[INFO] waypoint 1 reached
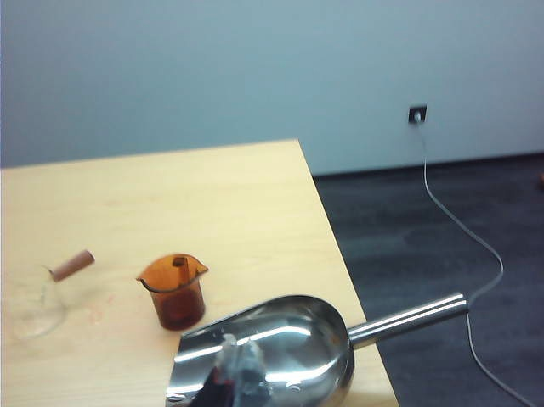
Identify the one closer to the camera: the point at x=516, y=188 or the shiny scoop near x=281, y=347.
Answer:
shiny scoop near x=281, y=347
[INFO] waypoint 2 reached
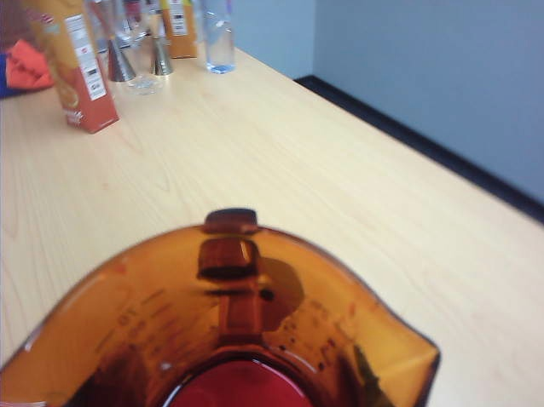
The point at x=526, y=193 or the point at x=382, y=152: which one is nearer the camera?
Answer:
point at x=382, y=152
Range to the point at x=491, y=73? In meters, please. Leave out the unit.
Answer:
1.52
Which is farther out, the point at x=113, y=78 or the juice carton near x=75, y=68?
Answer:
point at x=113, y=78
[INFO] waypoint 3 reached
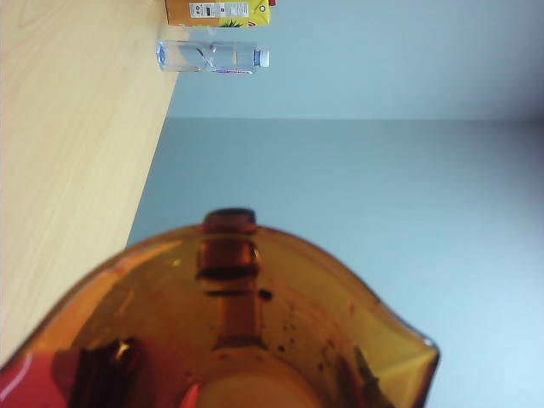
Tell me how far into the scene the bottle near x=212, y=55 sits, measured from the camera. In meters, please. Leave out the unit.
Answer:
0.82
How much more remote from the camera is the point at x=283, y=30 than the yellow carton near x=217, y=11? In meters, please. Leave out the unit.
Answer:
1.24
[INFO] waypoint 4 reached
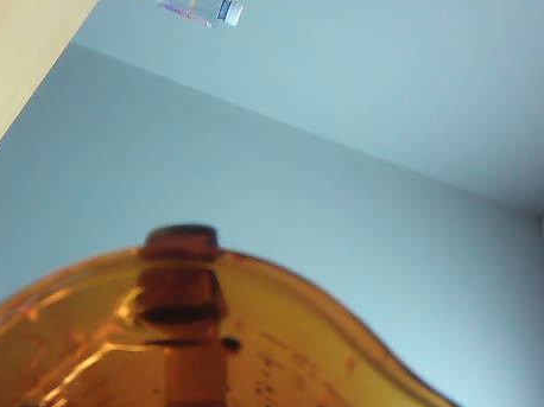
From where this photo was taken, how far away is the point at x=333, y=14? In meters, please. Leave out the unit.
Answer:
2.16
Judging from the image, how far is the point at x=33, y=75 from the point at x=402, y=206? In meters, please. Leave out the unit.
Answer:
2.03
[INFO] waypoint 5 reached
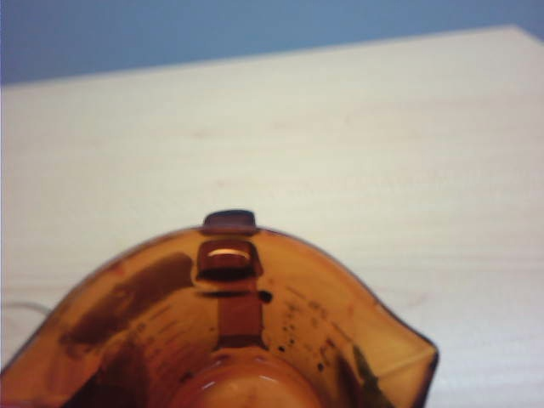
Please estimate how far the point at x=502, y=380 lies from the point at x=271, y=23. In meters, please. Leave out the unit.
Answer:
0.43
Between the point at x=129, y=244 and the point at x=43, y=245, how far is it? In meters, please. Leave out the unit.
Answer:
0.06
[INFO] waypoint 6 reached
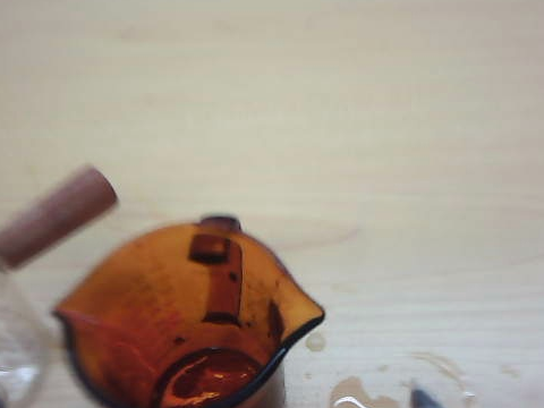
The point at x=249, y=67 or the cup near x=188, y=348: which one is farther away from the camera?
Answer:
point at x=249, y=67
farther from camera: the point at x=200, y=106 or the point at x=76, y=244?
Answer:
point at x=200, y=106
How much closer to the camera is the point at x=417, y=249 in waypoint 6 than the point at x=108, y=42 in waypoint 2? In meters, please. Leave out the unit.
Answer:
0.57
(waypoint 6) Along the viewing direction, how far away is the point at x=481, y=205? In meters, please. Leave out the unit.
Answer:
0.23
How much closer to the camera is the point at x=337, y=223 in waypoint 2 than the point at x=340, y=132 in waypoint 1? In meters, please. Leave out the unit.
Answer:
1.47
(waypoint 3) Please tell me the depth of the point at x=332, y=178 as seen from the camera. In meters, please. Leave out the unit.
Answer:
2.26
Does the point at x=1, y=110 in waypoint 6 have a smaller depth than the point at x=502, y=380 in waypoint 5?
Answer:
No
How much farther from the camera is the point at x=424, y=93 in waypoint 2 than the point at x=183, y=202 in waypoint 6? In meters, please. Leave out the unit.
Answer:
1.60
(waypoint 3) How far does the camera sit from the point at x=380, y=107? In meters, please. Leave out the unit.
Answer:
2.45
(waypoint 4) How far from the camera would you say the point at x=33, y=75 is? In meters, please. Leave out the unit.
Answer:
0.72
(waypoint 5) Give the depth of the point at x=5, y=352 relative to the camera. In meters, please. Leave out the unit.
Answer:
0.18
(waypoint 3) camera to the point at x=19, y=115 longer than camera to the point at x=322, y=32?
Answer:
No
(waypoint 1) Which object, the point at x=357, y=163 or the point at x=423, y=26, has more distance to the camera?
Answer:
point at x=357, y=163
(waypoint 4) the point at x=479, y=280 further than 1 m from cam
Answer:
Yes
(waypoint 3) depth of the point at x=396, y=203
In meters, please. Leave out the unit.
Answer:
2.14
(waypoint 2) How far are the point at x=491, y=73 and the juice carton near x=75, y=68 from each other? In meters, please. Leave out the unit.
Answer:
1.51
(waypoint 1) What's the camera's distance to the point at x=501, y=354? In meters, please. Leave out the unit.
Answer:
1.20
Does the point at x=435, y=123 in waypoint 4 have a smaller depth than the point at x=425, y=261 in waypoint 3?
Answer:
No
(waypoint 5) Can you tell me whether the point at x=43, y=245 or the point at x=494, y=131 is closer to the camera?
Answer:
point at x=43, y=245
